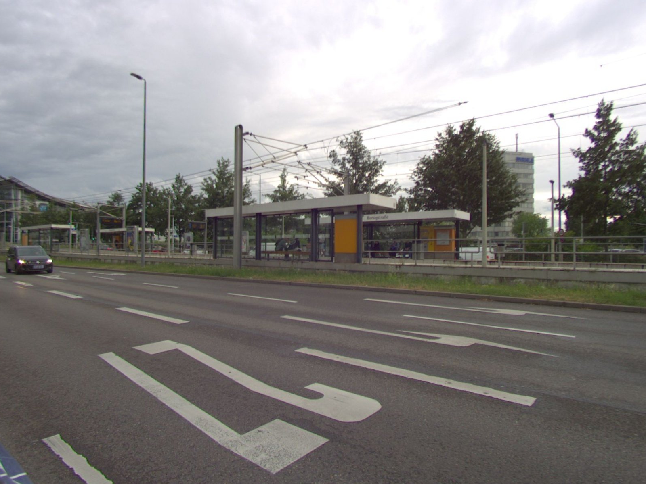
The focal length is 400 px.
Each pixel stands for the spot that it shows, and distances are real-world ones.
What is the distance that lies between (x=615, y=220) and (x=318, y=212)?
2659 cm

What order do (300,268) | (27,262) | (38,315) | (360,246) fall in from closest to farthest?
(38,315) < (360,246) < (300,268) < (27,262)

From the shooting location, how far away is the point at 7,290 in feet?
47.1

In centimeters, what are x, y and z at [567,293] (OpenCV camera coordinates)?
(611, 127, 1041)

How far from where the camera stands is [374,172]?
144 ft

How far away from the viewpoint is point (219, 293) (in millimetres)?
12477

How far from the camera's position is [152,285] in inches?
613

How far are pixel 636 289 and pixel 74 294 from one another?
16222 mm

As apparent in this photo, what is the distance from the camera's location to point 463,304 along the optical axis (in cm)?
971

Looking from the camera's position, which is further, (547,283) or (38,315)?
(547,283)

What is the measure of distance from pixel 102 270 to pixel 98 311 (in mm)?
18697

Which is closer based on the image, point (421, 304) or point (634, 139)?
point (421, 304)

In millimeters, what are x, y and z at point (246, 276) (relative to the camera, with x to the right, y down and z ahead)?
(-3282, 1420, 17053)

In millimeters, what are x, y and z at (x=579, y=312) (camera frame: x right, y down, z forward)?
(5283, 1420, 8568)

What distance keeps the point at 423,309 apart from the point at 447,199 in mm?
32013

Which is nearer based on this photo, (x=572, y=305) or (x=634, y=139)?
(x=572, y=305)

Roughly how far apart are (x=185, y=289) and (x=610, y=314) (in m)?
12.0

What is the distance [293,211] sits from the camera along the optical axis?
1889 centimetres

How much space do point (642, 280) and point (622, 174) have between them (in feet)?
77.3

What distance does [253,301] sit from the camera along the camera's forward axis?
10708mm

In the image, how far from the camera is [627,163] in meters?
30.2

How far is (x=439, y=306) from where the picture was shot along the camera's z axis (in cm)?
946

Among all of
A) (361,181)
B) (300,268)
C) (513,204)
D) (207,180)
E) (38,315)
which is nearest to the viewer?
(38,315)
